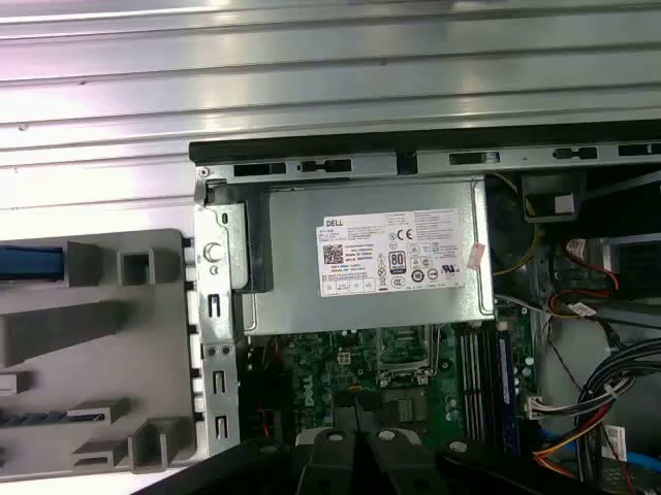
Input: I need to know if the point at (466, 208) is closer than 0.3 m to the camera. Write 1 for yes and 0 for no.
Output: 1
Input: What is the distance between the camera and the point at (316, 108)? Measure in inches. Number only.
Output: 15
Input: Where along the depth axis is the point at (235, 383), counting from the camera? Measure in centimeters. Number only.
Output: 20
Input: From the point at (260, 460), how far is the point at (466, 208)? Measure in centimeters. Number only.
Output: 17
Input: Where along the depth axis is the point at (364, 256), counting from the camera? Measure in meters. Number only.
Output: 0.22
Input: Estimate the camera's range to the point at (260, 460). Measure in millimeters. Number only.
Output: 94
